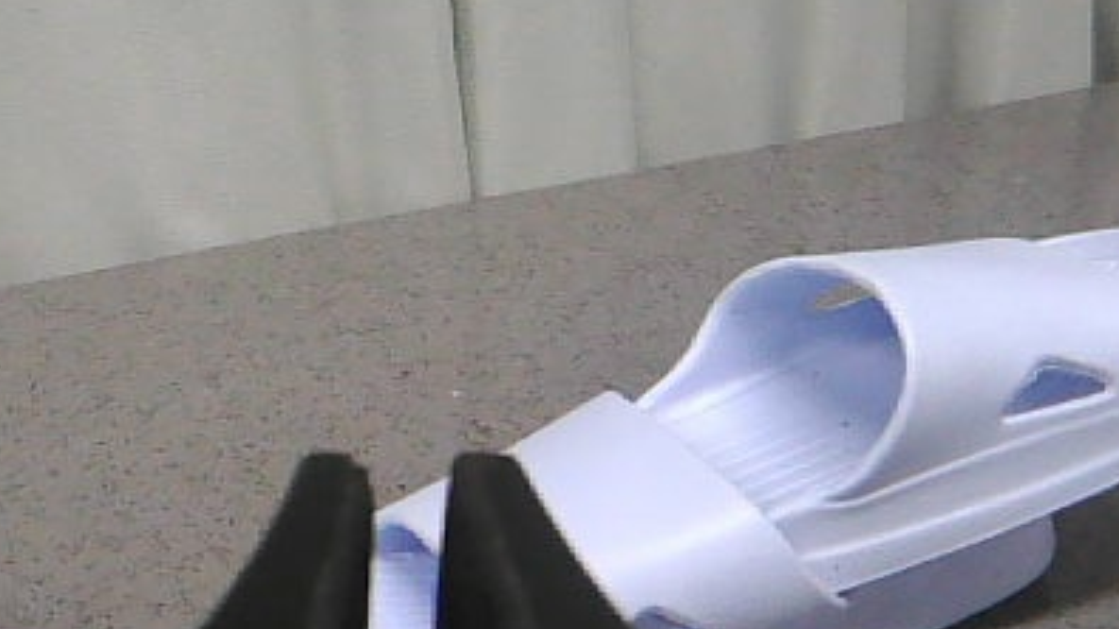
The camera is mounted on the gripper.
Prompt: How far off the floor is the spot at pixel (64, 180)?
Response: It's 0.043 meters up.

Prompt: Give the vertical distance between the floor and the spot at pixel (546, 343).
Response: It's 0.000 meters up.

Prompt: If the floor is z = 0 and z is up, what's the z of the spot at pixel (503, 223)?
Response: It's 0.000 meters up.

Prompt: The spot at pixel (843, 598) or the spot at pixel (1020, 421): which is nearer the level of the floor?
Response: The spot at pixel (843, 598) is lower.

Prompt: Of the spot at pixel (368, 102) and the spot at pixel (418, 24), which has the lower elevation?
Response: It's the spot at pixel (368, 102).

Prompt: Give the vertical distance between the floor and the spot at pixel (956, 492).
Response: It's 0.061 meters up.

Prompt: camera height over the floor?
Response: It's 0.260 meters up.

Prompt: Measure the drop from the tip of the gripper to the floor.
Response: The tips are 0.190 meters up.

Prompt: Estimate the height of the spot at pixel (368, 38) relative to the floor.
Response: It's 0.089 meters up.

